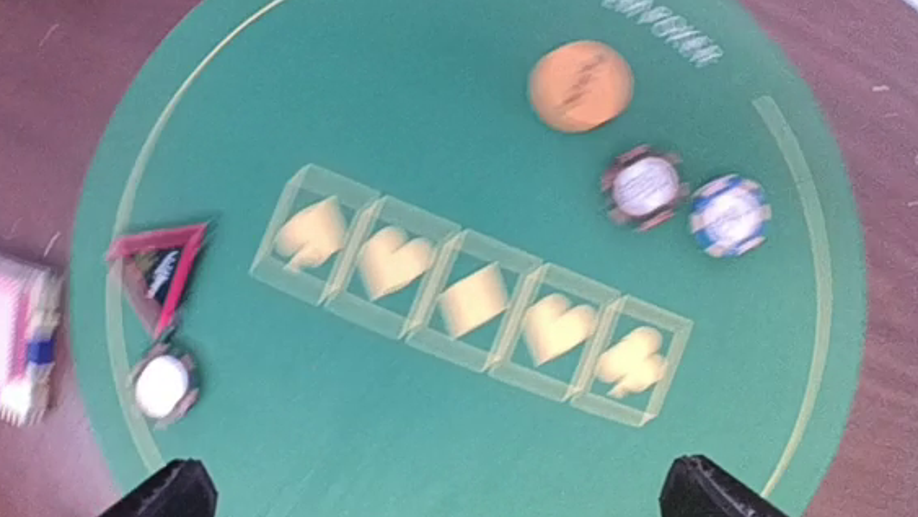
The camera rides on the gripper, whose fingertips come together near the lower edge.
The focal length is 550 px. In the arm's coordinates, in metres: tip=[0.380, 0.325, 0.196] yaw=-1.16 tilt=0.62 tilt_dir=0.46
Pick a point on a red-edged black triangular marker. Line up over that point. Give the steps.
Red-edged black triangular marker: pixel (155, 261)
Going straight down, the gripper lands at: (453, 385)
Offset right in the image ≈ -0.159 m
Offset up in the image ≈ 0.064 m
Image right, in the arm's axes = (cos(yaw), sin(yaw)) = (cos(-1.16), sin(-1.16)) = (0.399, -0.917)
Image up, in the arm's axes = (-sin(yaw), cos(yaw)) = (0.917, 0.399)
Move = offset right × image right + offset up × image up = -0.159 × (0.399, -0.917) + 0.064 × (0.917, 0.399) = (-0.005, 0.171) m
Target = tip + move = (0.380, 0.325) + (-0.005, 0.171) = (0.375, 0.496) m
Length of the move = √((-0.005)² + 0.171²) = 0.171 m
Lined up already (within 0.02 m)? 0.171 ≥ 0.02, so no
